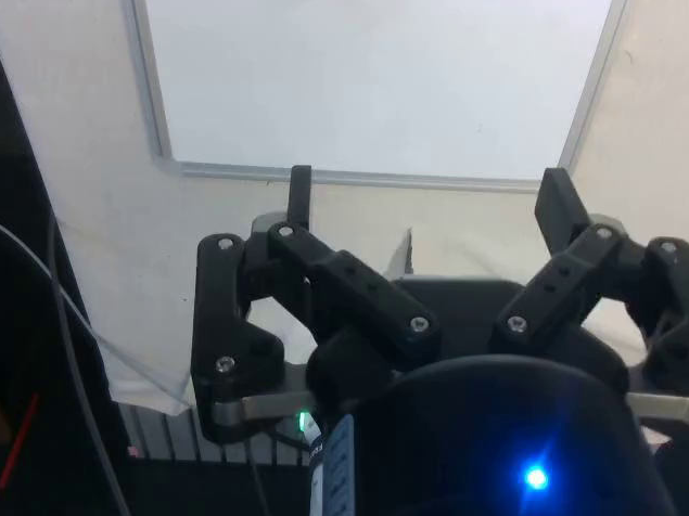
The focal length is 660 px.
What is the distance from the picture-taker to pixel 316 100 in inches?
23.45

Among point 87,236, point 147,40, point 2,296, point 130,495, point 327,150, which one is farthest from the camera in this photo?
point 130,495

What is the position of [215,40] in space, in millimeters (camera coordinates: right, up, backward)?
(-108, 183, -561)

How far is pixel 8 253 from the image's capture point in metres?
0.830

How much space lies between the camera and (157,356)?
2.879ft

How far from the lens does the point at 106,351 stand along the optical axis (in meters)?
0.878

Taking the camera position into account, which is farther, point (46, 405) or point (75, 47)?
point (46, 405)

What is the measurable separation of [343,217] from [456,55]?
20.6 centimetres

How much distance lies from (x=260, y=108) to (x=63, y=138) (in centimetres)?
20.0

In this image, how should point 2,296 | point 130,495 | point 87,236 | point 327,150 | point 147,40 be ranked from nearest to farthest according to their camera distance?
point 147,40, point 327,150, point 87,236, point 2,296, point 130,495

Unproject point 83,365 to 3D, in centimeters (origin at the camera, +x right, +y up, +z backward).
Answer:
(-35.8, -14.8, -90.9)

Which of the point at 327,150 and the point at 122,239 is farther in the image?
the point at 122,239

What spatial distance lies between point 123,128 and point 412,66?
279 mm

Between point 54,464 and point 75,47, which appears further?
point 54,464

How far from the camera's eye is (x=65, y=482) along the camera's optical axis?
42.67 inches

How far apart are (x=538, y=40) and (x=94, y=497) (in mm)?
969

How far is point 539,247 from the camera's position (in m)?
0.707

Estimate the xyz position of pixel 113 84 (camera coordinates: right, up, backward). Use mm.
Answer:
(-207, 156, -600)

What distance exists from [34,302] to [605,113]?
74.2 centimetres

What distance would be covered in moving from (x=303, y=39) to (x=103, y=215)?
30.4 centimetres

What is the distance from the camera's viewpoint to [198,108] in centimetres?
60.9

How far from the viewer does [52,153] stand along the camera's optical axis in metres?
0.657

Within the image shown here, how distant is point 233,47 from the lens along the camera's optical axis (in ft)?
1.852
